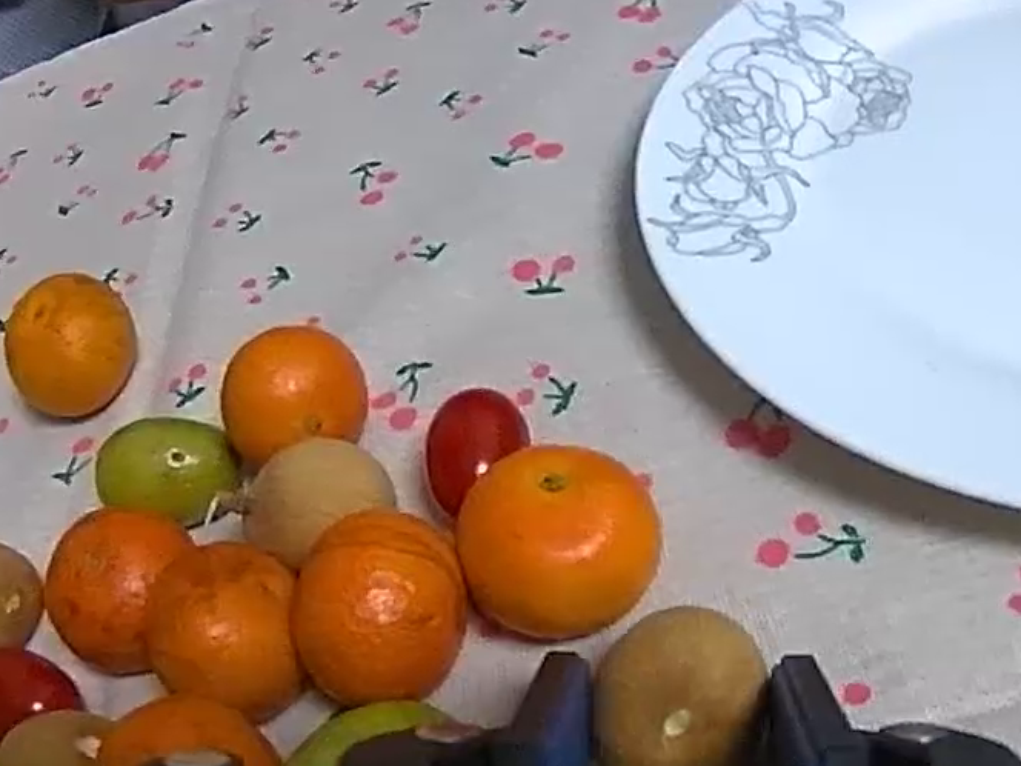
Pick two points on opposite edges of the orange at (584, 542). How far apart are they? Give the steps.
Physical span ≈ 3.3 cm
Endpoints: (457, 542), (660, 542)
Span in the image = 660 − 457 = 203 px
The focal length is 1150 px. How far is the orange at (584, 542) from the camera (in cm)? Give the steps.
Distance from the camera = focal length × physical span ÷ span in the image = 1150 × 3.3 ÷ 203 = 18.7 cm
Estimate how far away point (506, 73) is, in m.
0.307
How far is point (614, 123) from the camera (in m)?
0.285
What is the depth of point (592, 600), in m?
0.180
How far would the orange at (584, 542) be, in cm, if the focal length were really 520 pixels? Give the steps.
Distance from the camera = focal length × physical span ÷ span in the image = 520 × 3.3 ÷ 203 = 8.5 cm
